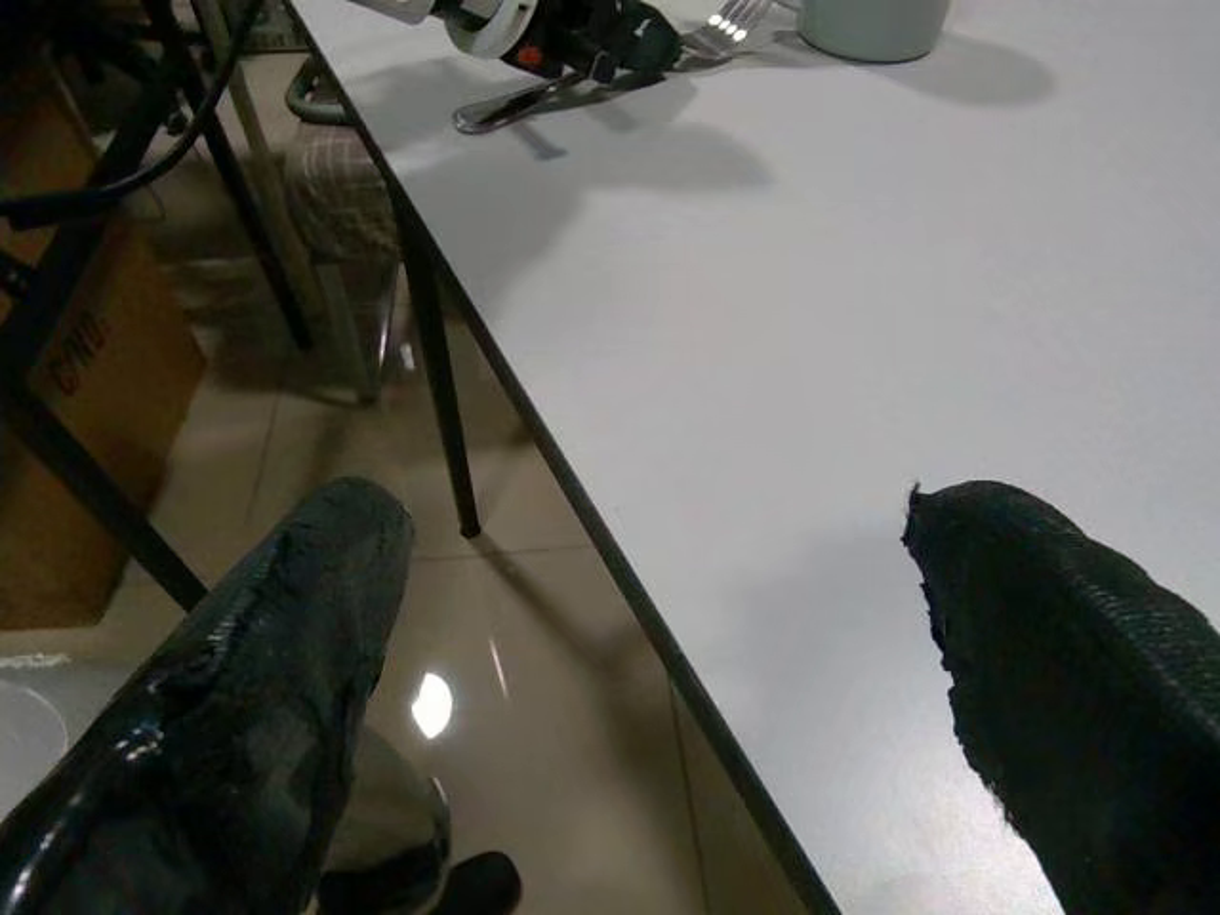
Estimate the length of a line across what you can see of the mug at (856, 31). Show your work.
True size ≈ 7.3 cm
Edges: (799, 31), (940, 31)
Size in pixels = 940 - 799 = 141 px
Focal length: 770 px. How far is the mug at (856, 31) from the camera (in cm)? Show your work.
Depth = focal length × true size / size in pixels = 770 × 7.3 / 141 = 39.9 cm
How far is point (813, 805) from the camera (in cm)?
17.8
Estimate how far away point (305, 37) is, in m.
0.484
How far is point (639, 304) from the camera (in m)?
0.297
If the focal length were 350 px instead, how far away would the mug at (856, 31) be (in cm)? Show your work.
Depth = focal length × true size / size in pixels = 350 × 7.3 / 141 = 18.1 cm
